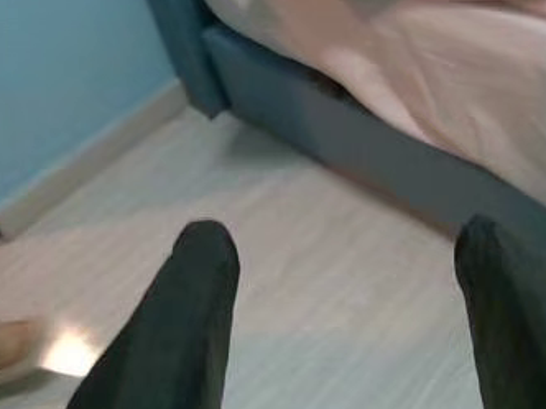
> what depth is the spot at [352, 342] at
Report lengths in centimetres. Format: JSON
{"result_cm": 88.6}
> The spot at [431, 82] or the spot at [55, 329], farther from camera? Format: JSON
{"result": "spot at [55, 329]"}
> What's farther from the viewpoint: the spot at [163, 66] or the spot at [456, 125]? Format: JSON
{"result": "spot at [163, 66]"}
> Tell me the distance from the camera to the spot at [484, 147]. Report lengths in centimetres. Format: JSON
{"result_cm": 71.9}
> Taking depth into account, what's the distance between the spot at [484, 147] and the spot at [163, 66]? Report lengths in centimetres. Format: JSON
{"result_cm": 64.7}
> Straight-line distance, the spot at [456, 125] to the spot at [55, 329]? Report lengths in centimetres. Format: JSON
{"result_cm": 62.1}
> distance from camera to the spot at [459, 168]? Report lengths in centimetres. Format: JSON
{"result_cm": 78.8}
